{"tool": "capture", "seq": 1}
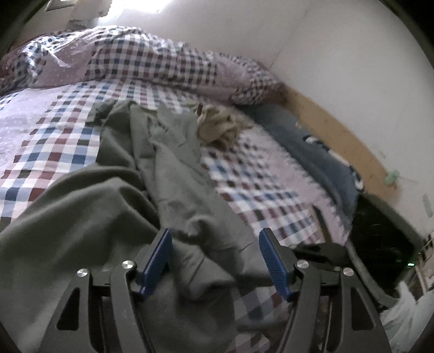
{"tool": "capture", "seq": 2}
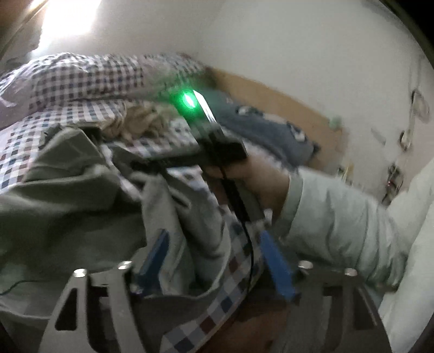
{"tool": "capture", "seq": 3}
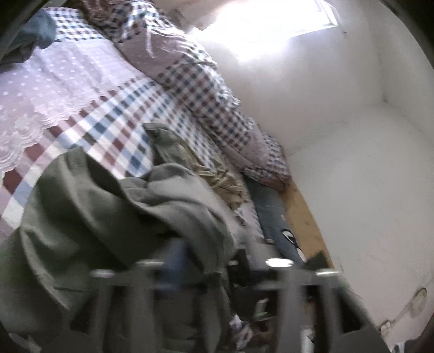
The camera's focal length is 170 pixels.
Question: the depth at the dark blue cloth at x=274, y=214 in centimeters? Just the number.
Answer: 113.1

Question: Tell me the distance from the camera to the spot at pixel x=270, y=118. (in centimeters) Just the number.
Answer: 140.1

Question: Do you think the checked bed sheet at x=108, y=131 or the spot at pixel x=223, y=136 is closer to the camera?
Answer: checked bed sheet at x=108, y=131

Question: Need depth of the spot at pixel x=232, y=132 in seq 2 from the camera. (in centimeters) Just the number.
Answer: 92.0

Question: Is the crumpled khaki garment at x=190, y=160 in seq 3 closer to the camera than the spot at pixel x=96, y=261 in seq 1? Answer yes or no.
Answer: No.

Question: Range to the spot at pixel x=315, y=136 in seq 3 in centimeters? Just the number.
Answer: 158.3

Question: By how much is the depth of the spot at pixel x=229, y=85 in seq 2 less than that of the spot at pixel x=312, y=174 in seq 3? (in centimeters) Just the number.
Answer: 23.0

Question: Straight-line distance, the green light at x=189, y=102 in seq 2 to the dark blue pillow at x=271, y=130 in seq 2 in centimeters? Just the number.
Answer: 73.2

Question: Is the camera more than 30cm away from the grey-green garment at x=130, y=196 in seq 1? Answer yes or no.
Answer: No.

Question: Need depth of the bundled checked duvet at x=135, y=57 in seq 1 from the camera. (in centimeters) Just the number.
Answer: 49.0

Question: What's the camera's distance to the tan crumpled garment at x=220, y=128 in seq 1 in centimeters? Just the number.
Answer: 42.2

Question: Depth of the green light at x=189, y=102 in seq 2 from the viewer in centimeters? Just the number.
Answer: 18.0

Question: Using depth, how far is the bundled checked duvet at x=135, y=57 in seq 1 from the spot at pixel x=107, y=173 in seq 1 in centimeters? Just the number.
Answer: 67.8

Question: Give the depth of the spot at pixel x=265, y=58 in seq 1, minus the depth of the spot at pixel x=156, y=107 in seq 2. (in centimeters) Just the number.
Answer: 70.1

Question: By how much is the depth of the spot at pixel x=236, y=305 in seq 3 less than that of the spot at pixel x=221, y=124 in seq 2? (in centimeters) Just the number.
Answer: 77.9

